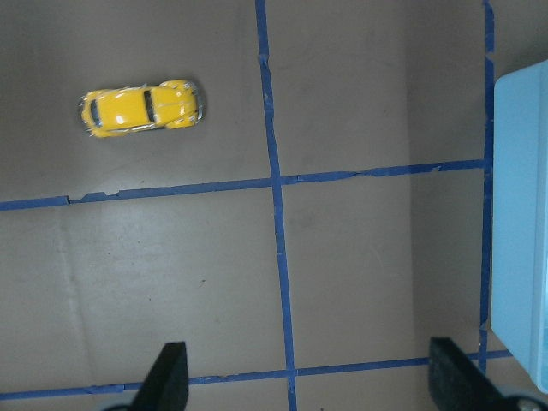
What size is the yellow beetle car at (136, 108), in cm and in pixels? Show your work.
True span ≈ 12.8 cm
Edges: (80, 116), (202, 100)
Span in the image = √((202 - 80)² + (116 - 100)²) = 123 px
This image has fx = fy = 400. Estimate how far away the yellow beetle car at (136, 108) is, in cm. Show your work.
Depth = focal length × true span / span in the image = 400 × 12.8 / 123 = 41.6 cm
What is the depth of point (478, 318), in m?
0.477
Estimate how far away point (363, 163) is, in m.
0.439
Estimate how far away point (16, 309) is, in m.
0.467
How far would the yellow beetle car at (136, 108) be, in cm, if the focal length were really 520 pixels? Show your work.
Depth = focal length × true span / span in the image = 520 × 12.8 / 123 = 54.1 cm
